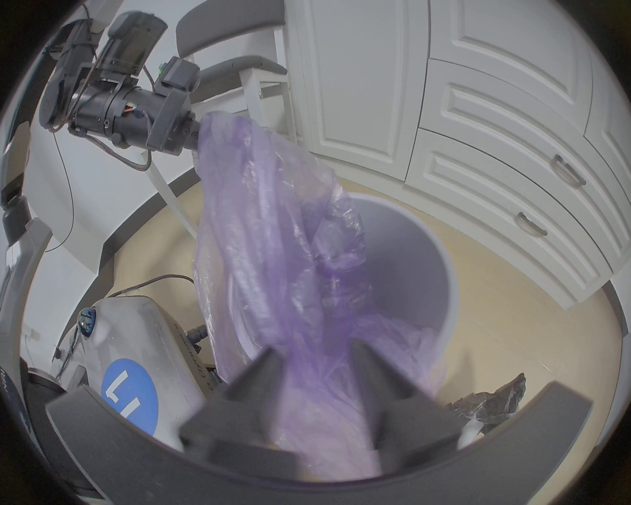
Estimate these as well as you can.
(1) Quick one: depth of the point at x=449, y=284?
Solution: 13.5 cm
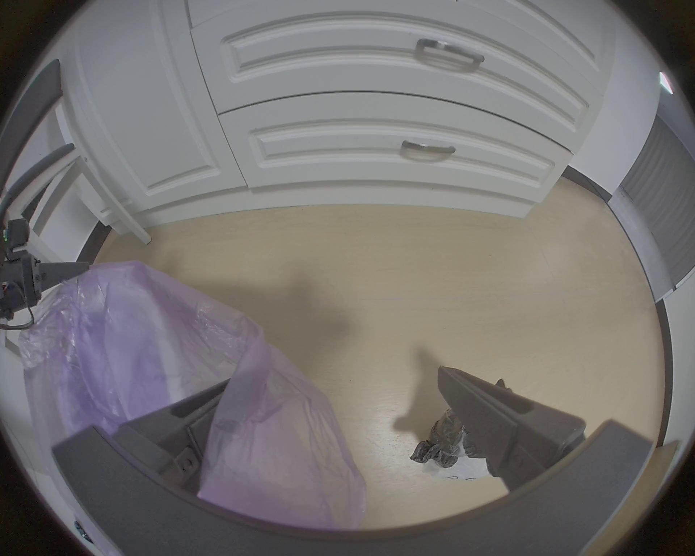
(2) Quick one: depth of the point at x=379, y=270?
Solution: 36.9 cm
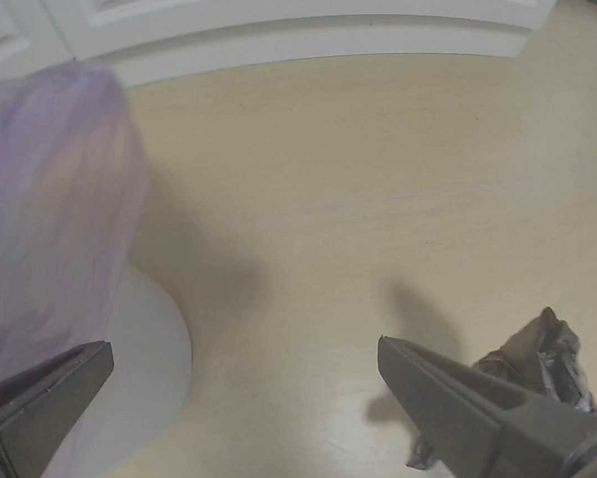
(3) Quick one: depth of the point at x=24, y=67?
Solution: 25.5 cm
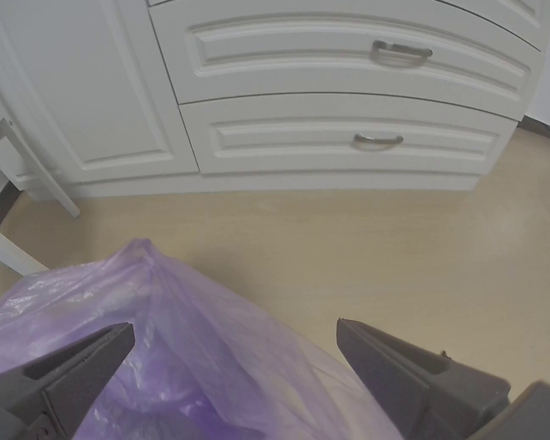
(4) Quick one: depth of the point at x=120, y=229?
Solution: 50.5 cm
